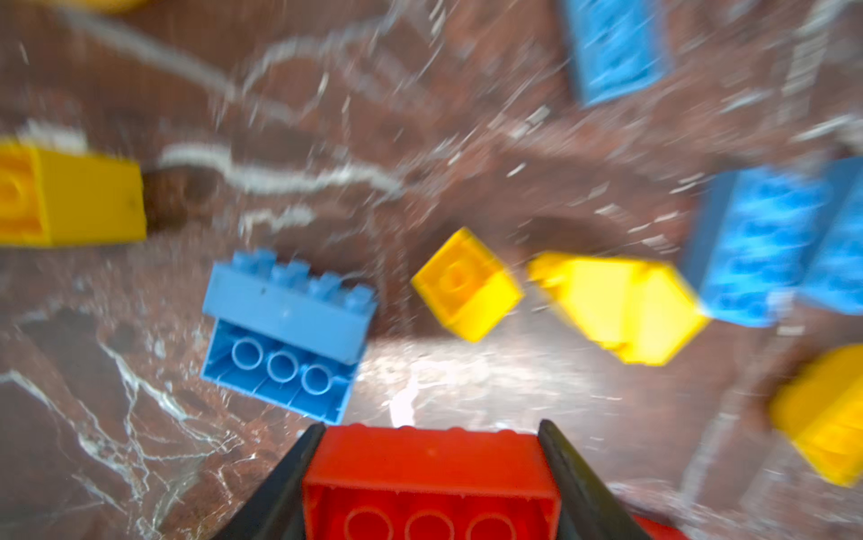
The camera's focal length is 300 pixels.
Placing cropped thumbnails of the big blue brick at (x=265, y=297) and the blue lego at (x=753, y=235) side by side in their original left-to-right order, which would be at the left end, the big blue brick at (x=265, y=297) or the blue lego at (x=753, y=235)? The big blue brick
Reading the picture like a line of English text, which of the big blue brick at (x=265, y=297) or the blue lego at (x=753, y=235) would you reach last? The blue lego
